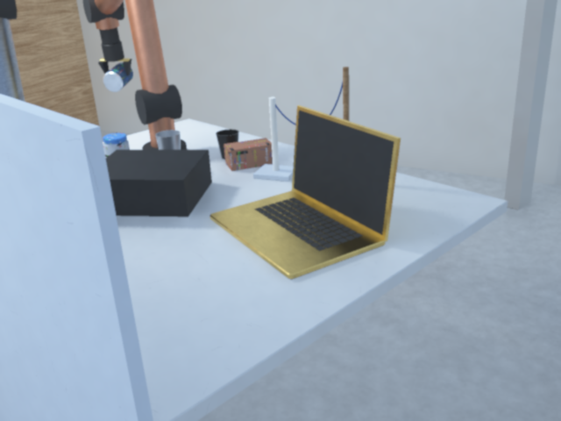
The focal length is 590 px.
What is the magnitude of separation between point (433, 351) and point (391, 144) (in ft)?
4.224

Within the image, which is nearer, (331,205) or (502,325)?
(331,205)

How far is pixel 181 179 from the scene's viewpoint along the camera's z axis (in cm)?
135.1

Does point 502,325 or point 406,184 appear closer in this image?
point 406,184

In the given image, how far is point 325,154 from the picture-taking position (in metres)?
1.330

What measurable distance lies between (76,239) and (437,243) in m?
0.766

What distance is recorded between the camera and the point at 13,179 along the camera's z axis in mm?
774

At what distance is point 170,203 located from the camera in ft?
4.519

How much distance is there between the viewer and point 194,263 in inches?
46.32

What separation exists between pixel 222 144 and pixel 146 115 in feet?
0.765

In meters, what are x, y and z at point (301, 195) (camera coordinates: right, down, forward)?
(0.053, -0.038, 1.437)

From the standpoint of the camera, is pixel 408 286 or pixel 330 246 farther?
pixel 408 286

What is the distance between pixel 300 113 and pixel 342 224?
0.297 metres

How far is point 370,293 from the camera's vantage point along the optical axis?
1.053m

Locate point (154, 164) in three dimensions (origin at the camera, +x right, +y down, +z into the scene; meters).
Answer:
(-0.313, -0.115, 1.458)

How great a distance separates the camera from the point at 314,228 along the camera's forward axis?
126.5 cm

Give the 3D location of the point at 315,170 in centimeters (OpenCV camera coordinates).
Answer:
(8.1, -9.4, 137.4)

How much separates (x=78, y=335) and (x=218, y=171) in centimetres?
92.5

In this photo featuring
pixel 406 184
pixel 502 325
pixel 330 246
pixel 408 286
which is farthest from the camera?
pixel 408 286

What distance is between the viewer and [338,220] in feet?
4.258

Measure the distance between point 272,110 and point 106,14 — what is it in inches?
31.63

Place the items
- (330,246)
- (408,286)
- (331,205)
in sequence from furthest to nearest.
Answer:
1. (408,286)
2. (331,205)
3. (330,246)

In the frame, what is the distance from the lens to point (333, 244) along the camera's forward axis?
1194 millimetres
